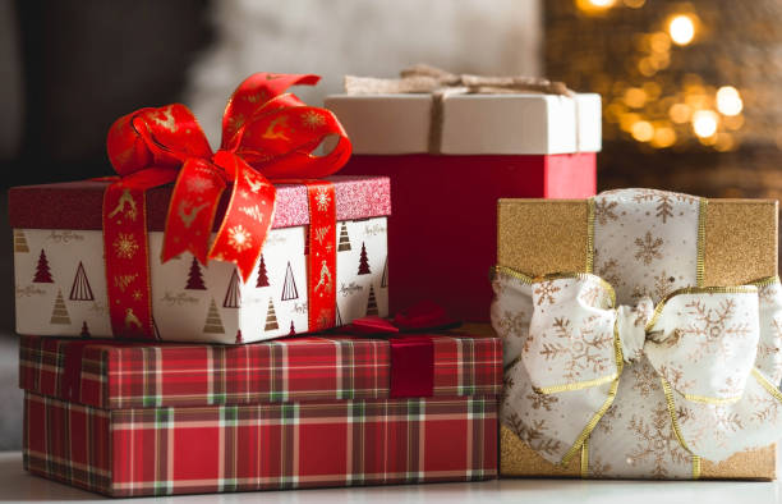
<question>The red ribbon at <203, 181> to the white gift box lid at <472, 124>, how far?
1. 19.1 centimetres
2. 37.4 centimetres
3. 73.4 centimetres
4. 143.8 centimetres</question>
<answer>1.</answer>
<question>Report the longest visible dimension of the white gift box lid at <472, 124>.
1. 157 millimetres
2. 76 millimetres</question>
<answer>1.</answer>
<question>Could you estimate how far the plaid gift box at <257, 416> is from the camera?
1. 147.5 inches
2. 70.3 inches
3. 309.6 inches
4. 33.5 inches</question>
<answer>4.</answer>
